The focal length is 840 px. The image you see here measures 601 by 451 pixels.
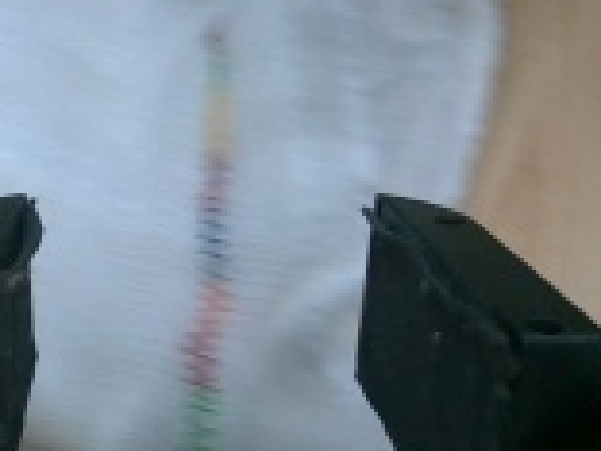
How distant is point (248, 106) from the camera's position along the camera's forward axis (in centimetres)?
16.4

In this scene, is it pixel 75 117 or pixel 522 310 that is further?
pixel 75 117

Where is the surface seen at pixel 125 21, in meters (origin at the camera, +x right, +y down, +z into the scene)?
(-0.036, -0.041, 0.168)

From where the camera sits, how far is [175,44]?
0.169m

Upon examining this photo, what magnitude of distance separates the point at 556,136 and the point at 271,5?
6.6 centimetres

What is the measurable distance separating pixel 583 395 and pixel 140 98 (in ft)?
0.344

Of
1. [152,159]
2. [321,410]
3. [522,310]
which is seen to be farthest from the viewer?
[152,159]

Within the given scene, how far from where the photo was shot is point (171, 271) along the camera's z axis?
0.462ft

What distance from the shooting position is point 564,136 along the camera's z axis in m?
0.190

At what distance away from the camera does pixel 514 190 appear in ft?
0.596

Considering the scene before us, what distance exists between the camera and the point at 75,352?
0.125 meters

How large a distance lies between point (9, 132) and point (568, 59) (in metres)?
0.124

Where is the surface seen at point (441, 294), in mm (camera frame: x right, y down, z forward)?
(14, 7, 91)

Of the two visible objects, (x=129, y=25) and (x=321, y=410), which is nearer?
(x=321, y=410)

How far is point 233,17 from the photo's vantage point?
0.174 metres

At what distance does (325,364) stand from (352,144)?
0.174 ft

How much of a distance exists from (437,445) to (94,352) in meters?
0.058

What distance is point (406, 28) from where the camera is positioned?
0.191 metres

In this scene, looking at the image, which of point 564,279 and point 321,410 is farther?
point 564,279

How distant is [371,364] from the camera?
10.7 centimetres

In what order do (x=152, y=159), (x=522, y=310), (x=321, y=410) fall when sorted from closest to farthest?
(x=522, y=310)
(x=321, y=410)
(x=152, y=159)

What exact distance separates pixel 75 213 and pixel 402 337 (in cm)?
6.8

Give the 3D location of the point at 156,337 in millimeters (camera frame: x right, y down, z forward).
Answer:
(-24, 18, 134)
